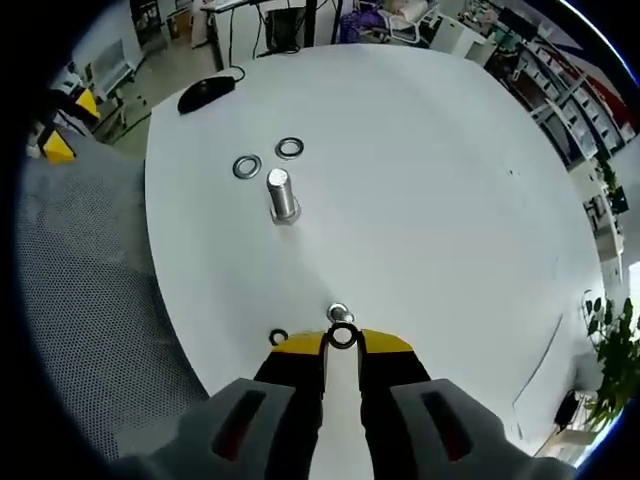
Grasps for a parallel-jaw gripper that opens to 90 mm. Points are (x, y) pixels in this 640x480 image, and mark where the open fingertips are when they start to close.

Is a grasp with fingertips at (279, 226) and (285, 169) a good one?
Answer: Yes

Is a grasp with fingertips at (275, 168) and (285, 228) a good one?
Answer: Yes

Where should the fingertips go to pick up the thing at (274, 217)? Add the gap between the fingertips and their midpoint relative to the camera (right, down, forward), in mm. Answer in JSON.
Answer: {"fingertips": [[269, 217], [292, 175]], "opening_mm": 46, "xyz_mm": [-47, -40, 182]}

